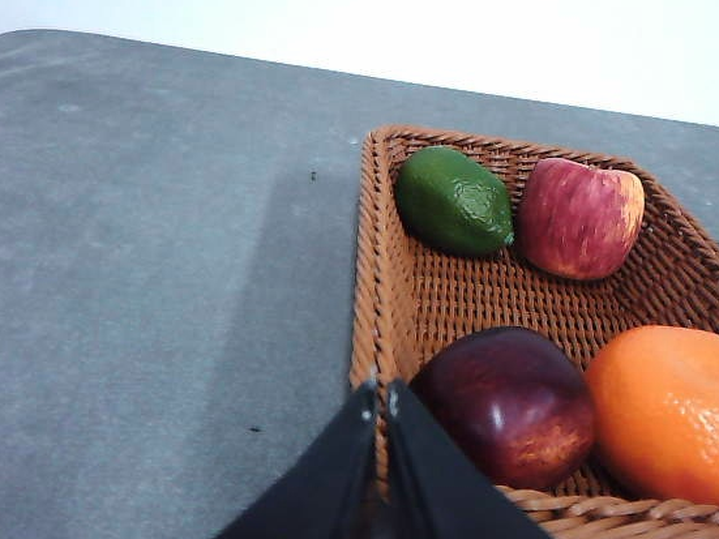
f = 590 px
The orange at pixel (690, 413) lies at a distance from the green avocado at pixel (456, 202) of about 18 centimetres.
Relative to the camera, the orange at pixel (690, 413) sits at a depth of 20 centimetres.
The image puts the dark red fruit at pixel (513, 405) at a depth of 20 centimetres.
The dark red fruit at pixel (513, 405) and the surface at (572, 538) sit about 5 centimetres from each other.
